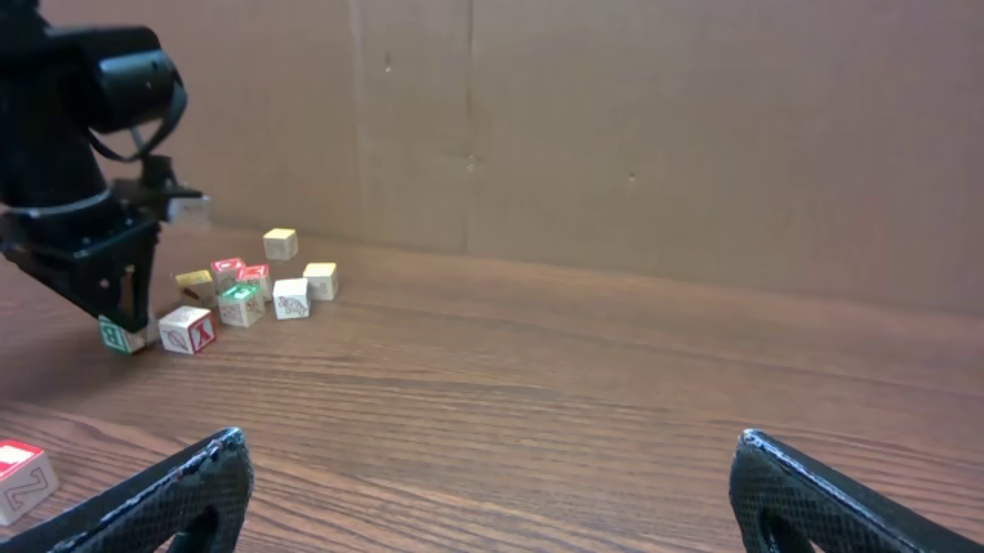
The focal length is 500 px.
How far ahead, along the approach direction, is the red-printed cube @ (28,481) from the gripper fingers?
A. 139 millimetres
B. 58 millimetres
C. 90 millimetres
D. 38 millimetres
A. 139 millimetres
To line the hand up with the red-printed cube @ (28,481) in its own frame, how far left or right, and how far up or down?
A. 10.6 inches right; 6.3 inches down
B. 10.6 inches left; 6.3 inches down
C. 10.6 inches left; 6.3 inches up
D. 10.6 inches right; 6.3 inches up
B. 10.6 inches left; 6.3 inches down
